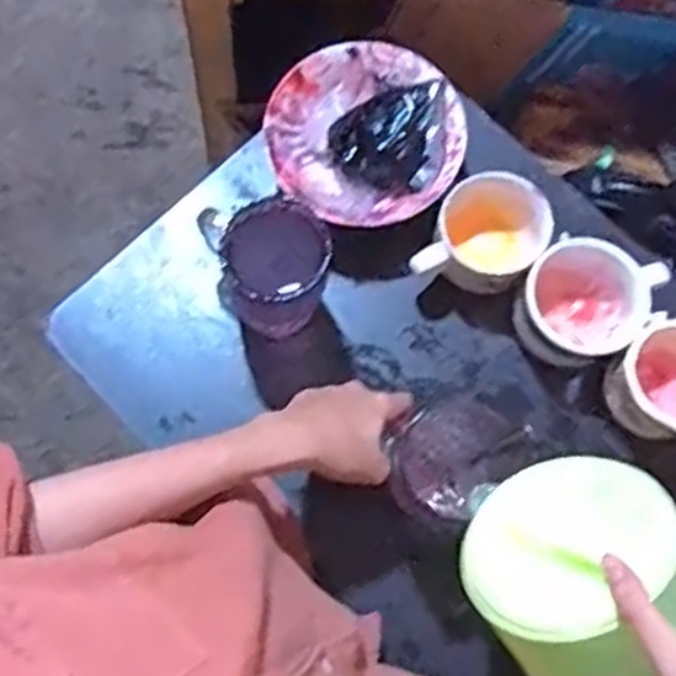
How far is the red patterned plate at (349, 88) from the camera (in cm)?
69.7
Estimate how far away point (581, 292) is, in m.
0.62
